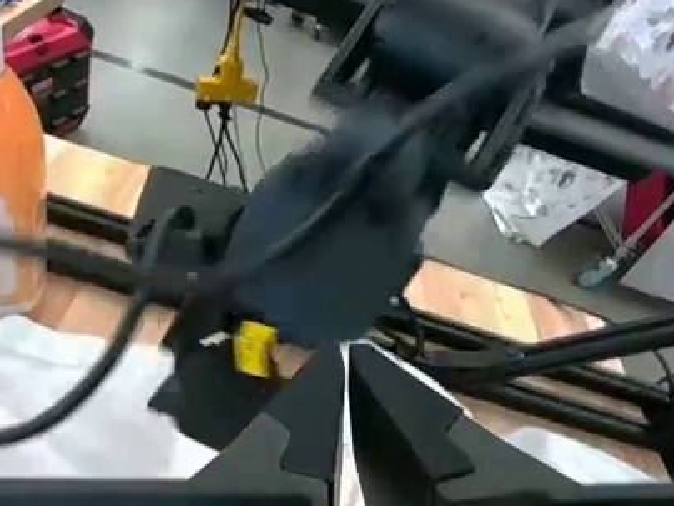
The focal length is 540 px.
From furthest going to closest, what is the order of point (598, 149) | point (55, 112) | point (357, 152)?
1. point (55, 112)
2. point (598, 149)
3. point (357, 152)

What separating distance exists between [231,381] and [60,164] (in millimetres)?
432

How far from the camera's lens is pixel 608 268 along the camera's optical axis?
7.222 feet

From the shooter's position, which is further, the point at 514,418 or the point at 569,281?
the point at 569,281

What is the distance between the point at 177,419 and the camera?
0.721 feet

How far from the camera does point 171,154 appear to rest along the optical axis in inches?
77.69

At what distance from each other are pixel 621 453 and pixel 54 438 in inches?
19.86

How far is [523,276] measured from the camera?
6.889ft

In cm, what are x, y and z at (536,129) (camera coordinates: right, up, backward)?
(31.4, 19.5, -88.9)

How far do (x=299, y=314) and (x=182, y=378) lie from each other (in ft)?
0.229

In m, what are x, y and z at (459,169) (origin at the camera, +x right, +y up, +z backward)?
(0.046, 0.032, -0.211)

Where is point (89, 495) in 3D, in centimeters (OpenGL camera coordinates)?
(-1.6, -1.6, -3.3)

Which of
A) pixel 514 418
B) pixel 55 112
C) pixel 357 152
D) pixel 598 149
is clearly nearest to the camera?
pixel 357 152

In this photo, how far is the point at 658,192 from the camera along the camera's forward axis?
2.104 metres

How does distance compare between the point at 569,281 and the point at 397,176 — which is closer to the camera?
the point at 397,176

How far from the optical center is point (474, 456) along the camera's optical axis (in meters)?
0.063

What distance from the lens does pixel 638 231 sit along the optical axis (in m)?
2.124

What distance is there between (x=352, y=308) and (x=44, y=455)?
0.273 meters

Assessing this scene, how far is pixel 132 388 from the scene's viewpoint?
1.265 ft

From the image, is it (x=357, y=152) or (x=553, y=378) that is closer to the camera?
(x=357, y=152)

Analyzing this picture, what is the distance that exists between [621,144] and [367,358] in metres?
0.958

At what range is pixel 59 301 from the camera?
0.424 meters

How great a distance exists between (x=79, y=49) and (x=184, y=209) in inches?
71.13
